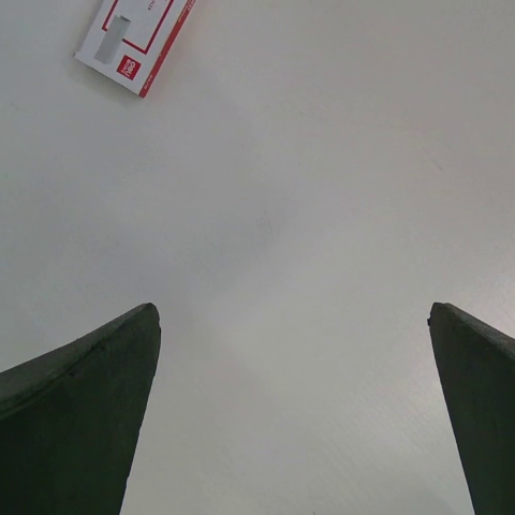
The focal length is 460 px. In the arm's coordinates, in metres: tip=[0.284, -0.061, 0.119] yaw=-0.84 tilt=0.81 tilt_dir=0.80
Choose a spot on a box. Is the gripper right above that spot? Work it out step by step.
Box: pixel (131, 37)
Going straight down, the gripper lands at: (311, 277)
Offset right in the picture ≈ -0.093 m
Offset up in the picture ≈ 0.128 m
Picture right, in the arm's axes = (cos(yaw), sin(yaw)) = (cos(-0.84), sin(-0.84)) = (0.667, -0.745)
Picture up, in the arm's axes = (-sin(yaw), cos(yaw)) = (0.745, 0.667)
Move = offset right × picture right + offset up × picture up = -0.093 × (0.667, -0.745) + 0.128 × (0.745, 0.667) = (0.033, 0.155) m
New position = tip + move = (0.284, -0.061) + (0.033, 0.155) = (0.317, 0.094) m
Distance to move = √(0.033² + 0.155²) = 0.158 m
Lined up (within 0.02 m)? 0.158 ≥ 0.02, so no
